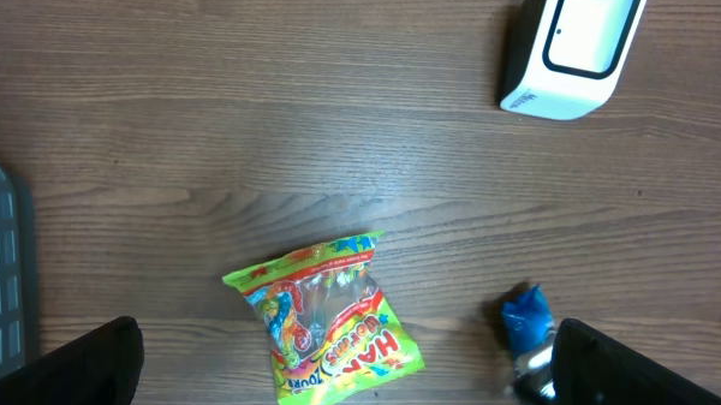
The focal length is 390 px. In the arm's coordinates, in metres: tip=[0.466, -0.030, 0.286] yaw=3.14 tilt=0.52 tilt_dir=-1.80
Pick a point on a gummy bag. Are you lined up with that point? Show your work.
Gummy bag: at (344, 350)
Going straight down, the gripper lands at: (304, 254)
Gap right in the image ≈ 0.038 m
Gap up in the image ≈ -0.089 m
Image right, in the arm's axes = (cos(yaw), sin(yaw)) = (cos(3.14), sin(3.14)) = (-1.000, 0.002)
Image up, in the arm's axes = (-sin(yaw), cos(yaw)) = (-0.002, -1.000)
Move = gap right * image right + gap up * image up = 0.038 * (-1.000, 0.002) + (-0.089) * (-0.002, -1.000) = (-0.038, 0.089) m
New position = tip + move = (0.466, -0.030) + (-0.038, 0.089) = (0.428, 0.059) m
Length of the move = sqrt((-0.038)^2 + 0.089^2) = 0.097 m
Lined up (within 0.02 m)? 0.097 >= 0.02, so no
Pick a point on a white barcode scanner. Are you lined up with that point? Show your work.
White barcode scanner: at (578, 18)
Going straight down, the gripper lands at: (304, 254)
Gap right in the image ≈ 0.235 m
Gap up in the image ≈ 0.207 m
Image right, in the arm's axes = (cos(yaw), sin(yaw)) = (cos(3.14), sin(3.14)) = (-1.000, 0.002)
Image up, in the arm's axes = (-sin(yaw), cos(yaw)) = (-0.002, -1.000)
Move = gap right * image right + gap up * image up = 0.235 * (-1.000, 0.002) + 0.207 * (-0.002, -1.000) = (-0.235, -0.207) m
New position = tip + move = (0.466, -0.030) + (-0.235, -0.207) = (0.231, -0.237) m
Length of the move = sqrt((-0.235)^2 + (-0.207)^2) = 0.313 m
Lined up (within 0.02 m)? 0.313 >= 0.02, so no
